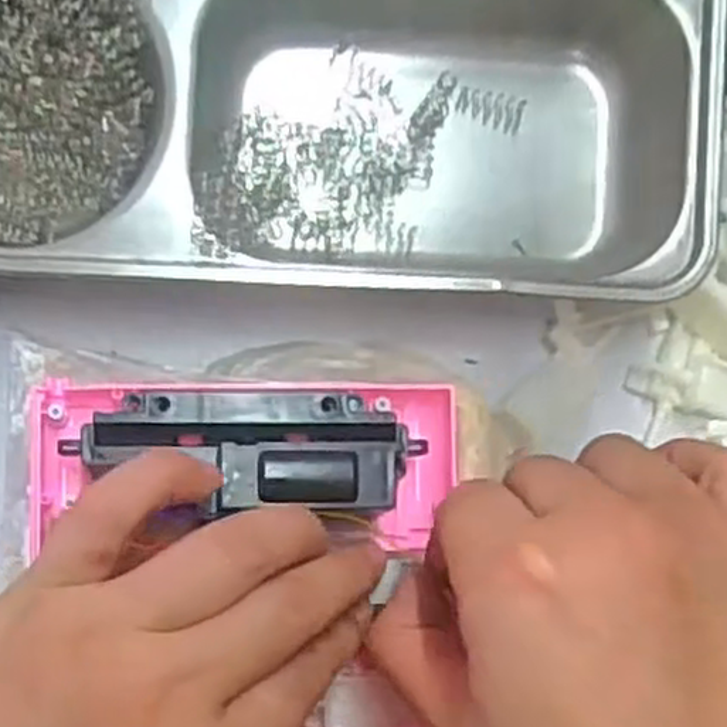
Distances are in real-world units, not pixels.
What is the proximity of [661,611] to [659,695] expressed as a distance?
18mm

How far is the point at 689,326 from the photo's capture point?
0.374 metres

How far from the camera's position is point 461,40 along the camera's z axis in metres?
0.383

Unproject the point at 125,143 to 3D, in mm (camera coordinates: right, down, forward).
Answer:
(-79, -70, 339)

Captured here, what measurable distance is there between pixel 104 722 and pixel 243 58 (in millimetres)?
230

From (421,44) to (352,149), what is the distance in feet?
0.143

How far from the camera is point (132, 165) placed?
33.8cm

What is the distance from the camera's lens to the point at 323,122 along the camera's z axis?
0.369m

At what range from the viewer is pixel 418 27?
0.380 meters

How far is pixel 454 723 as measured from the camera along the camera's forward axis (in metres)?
0.242

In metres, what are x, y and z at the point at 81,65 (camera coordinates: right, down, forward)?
(-0.093, -0.095, 0.340)

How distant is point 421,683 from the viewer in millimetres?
257

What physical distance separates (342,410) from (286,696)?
9.6 cm

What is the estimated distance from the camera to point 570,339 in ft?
1.195

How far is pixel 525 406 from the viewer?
363mm

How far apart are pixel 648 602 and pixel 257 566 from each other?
3.58 inches

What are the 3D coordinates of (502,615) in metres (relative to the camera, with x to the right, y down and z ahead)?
(0.030, 0.056, 0.224)

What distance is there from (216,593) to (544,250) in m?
0.191

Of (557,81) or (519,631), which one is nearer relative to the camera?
(519,631)
